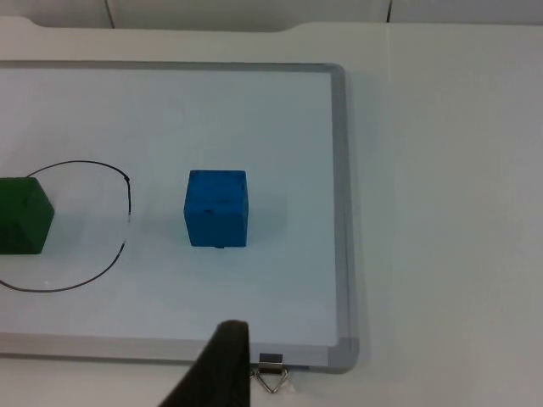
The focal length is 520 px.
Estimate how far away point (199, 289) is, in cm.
43.7
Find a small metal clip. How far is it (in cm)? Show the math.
Pixel: (270, 365)
Endpoints: (266, 390), (277, 354)
Span in pixels = √((277 − 266)² + (390 − 354)²) = 38 px
Physical span ≈ 2.7 cm
Distance from the camera = focal length × physical span ÷ span in pixels = 520 × 2.7 ÷ 38 = 36.9 cm
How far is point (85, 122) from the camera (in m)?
0.585
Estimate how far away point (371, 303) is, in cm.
42.8
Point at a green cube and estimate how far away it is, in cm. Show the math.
Pixel: (27, 212)
Endpoints: (27, 178), (27, 253)
Span in pixels = 253 − 178 = 75 px
Physical span ≈ 6.7 cm
Distance from the camera = focal length × physical span ÷ span in pixels = 520 × 6.7 ÷ 75 = 46.5 cm
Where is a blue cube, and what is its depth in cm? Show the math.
Pixel: (215, 199)
Endpoints: (216, 170), (216, 247)
Span in pixels = 247 − 170 = 77 px
Physical span ≈ 6.8 cm
Distance from the camera = focal length × physical span ÷ span in pixels = 520 × 6.8 ÷ 77 = 45.9 cm
